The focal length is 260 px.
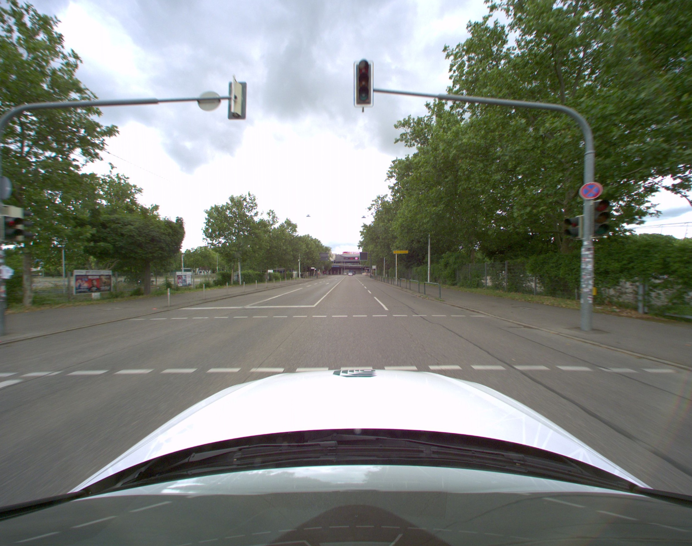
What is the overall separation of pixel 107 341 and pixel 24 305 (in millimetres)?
8447

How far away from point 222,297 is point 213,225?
11743 mm

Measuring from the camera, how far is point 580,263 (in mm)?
10922

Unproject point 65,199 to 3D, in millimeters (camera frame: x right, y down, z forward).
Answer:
(-11315, -2805, 10272)

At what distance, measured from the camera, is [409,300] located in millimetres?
14648

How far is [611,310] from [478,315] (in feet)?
15.7

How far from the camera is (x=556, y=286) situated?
13193 mm

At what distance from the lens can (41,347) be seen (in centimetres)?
565

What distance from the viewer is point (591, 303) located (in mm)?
10505

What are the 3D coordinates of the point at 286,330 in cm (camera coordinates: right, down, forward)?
(-171, 155, 686)

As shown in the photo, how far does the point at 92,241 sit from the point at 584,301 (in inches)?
915

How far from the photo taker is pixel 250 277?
114 ft

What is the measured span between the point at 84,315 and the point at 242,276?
23257mm

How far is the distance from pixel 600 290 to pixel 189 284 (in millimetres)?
26214

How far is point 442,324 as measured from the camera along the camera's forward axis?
25.0ft

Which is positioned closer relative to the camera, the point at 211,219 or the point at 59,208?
the point at 59,208

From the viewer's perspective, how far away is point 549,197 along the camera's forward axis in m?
10.3

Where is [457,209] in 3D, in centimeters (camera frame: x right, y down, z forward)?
(614, -352, 1483)

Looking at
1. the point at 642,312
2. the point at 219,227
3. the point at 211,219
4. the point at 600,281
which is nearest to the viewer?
the point at 642,312

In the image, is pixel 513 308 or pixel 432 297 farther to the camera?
pixel 432 297

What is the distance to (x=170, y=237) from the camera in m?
15.4

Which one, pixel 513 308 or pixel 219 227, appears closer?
pixel 513 308

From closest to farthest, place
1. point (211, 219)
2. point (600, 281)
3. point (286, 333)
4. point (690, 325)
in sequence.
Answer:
1. point (286, 333)
2. point (690, 325)
3. point (600, 281)
4. point (211, 219)
